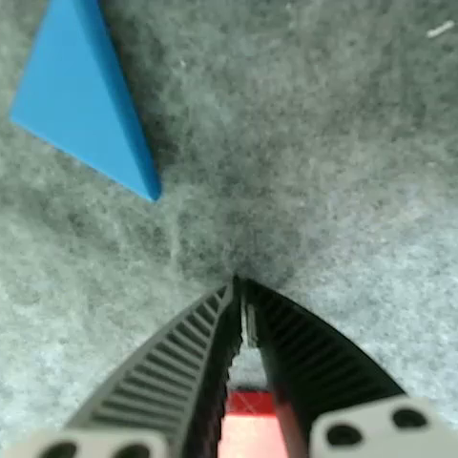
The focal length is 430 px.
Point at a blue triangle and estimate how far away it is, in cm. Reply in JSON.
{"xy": [86, 100], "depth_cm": 8.6}
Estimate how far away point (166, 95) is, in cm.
9.5
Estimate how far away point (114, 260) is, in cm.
11.8
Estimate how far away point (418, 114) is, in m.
0.093
